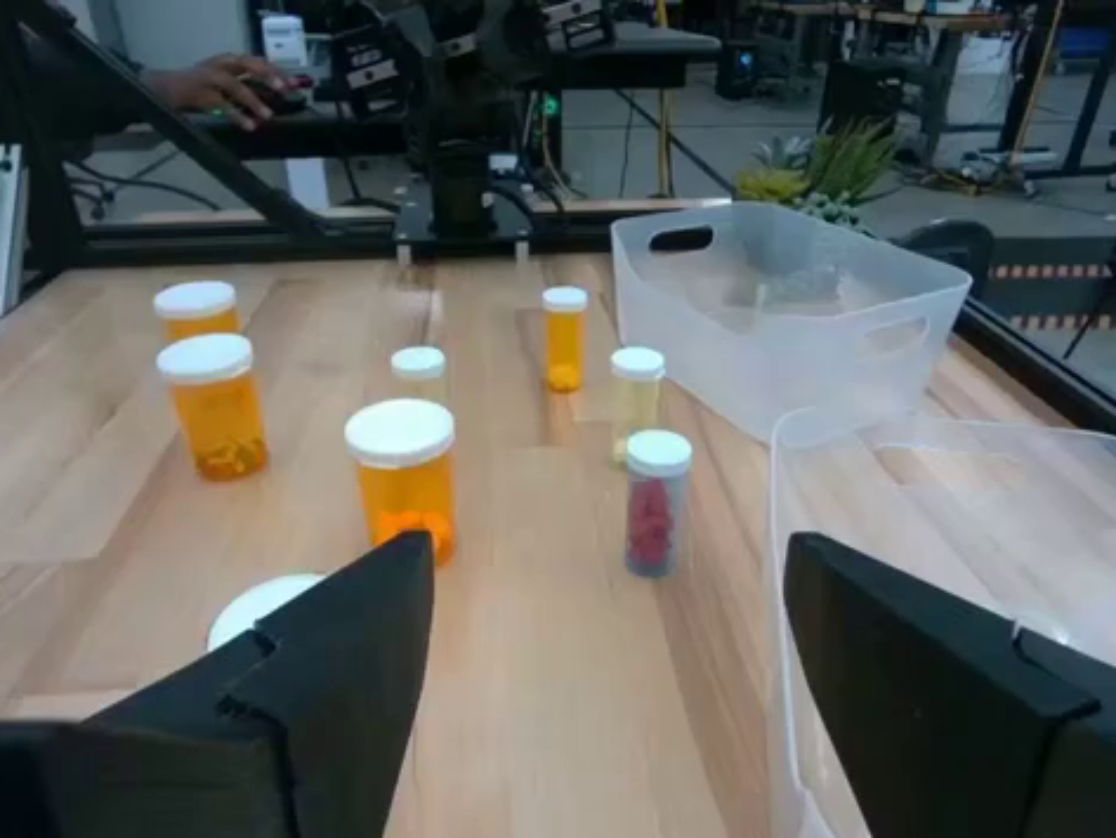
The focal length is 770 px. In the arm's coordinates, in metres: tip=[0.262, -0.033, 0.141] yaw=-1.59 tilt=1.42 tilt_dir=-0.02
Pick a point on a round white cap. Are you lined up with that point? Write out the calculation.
Round white cap: pixel (659, 452)
Spot straight below the gripper: below the image
Gap right in the image ~ 0.034 m
Gap up in the image ~ 0.180 m
Image right, in the arm's axes = (cos(yaw), sin(yaw)) = (cos(-1.59), sin(-1.59)) = (-0.019, -1.000)
Image up, in the arm's axes = (-sin(yaw), cos(yaw)) = (1.000, -0.019)
Move = gap right * image right + gap up * image up = 0.034 * (-0.019, -1.000) + 0.180 * (1.000, -0.019) = (0.179, -0.037) m
Goal = tip + move = (0.262, -0.033) + (0.179, -0.037) = (0.441, -0.070) m
Length of the move = sqrt(0.179**2 + (-0.037)**2) = 0.183 m
Lined up (within 0.02 m)? 0.183 >= 0.02, so no
